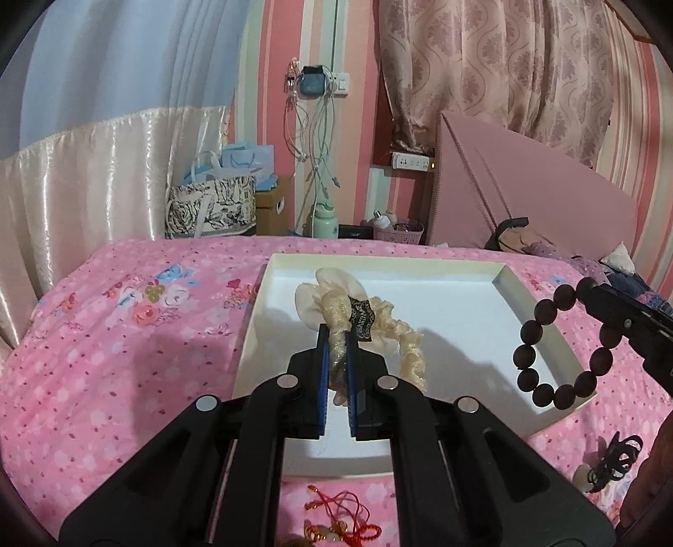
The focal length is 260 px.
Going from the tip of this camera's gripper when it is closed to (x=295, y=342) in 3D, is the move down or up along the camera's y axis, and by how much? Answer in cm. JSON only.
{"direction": "down", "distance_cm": 3.5}

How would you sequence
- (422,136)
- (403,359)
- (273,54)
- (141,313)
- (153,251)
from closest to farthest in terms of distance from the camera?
(403,359) < (141,313) < (153,251) < (273,54) < (422,136)

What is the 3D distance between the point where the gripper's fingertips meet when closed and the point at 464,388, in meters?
0.152

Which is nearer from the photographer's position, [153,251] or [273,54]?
[153,251]

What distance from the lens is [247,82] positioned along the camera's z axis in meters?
0.746

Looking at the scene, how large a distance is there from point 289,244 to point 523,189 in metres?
1.042

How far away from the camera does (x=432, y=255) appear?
37.4cm

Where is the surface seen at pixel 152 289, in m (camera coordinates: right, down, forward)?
(-0.220, 0.025, 0.254)

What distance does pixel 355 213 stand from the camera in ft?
3.432

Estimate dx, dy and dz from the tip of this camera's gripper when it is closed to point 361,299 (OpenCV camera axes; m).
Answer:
(0.014, -0.018, 0.009)

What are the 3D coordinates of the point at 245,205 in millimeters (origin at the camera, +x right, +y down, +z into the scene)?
(-230, -159, 621)

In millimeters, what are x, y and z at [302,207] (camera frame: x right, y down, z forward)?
(-136, -246, 1025)

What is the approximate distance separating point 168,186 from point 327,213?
58.9cm

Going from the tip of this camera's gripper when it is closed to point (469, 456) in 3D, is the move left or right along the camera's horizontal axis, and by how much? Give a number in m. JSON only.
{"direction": "right", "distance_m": 0.033}

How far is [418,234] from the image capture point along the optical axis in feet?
3.186

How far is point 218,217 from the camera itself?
0.586 m

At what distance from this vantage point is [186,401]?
16.6 cm

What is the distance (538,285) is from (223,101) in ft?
3.561

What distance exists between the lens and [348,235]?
1.056 m

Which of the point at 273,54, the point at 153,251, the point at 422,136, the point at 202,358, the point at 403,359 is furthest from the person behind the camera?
the point at 422,136

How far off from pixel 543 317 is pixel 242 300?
0.926 feet

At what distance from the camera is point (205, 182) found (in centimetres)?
55.4

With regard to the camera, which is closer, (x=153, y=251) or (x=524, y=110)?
(x=153, y=251)

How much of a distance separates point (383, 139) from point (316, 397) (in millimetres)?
987

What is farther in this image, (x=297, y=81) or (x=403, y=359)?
(x=297, y=81)

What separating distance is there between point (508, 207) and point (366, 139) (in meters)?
0.645

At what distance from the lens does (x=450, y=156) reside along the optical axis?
0.815 m
